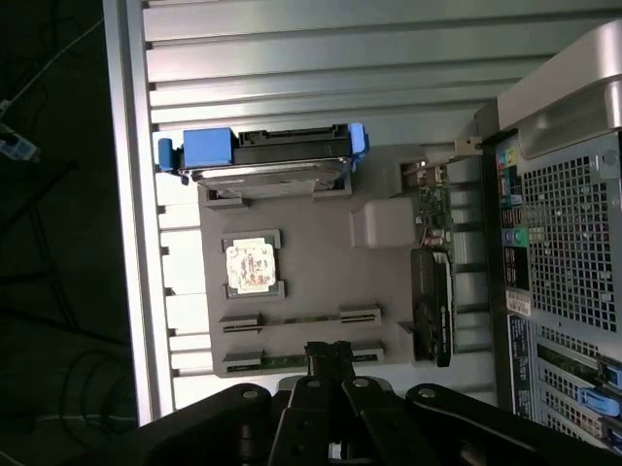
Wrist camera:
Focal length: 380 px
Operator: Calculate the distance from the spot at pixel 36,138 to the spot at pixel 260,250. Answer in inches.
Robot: About 47.1 inches
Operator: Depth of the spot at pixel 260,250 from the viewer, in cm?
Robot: About 34.7 centimeters
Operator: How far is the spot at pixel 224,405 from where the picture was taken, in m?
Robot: About 0.095 meters
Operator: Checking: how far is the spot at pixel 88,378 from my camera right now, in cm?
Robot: About 117.7 centimeters
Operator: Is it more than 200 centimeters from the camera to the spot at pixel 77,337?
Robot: No
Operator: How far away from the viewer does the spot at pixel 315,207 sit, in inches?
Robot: About 14.1 inches
